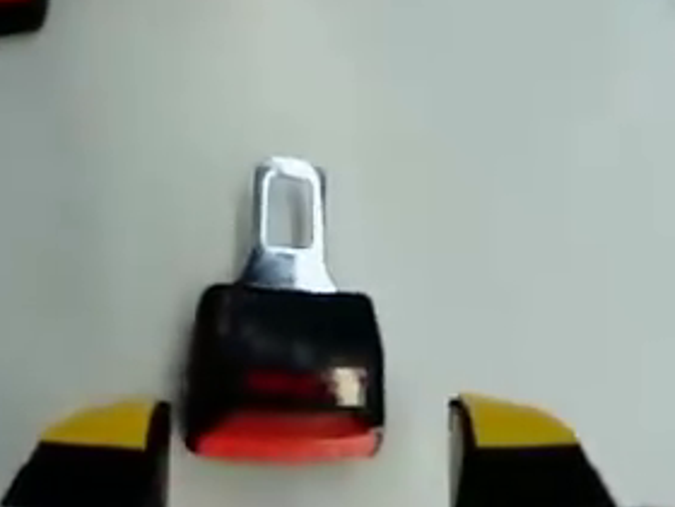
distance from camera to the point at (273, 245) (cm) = 15.0
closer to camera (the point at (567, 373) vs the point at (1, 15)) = point at (1, 15)
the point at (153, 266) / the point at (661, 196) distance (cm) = 23.9
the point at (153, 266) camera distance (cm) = 14.8
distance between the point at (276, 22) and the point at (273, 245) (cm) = 9.9
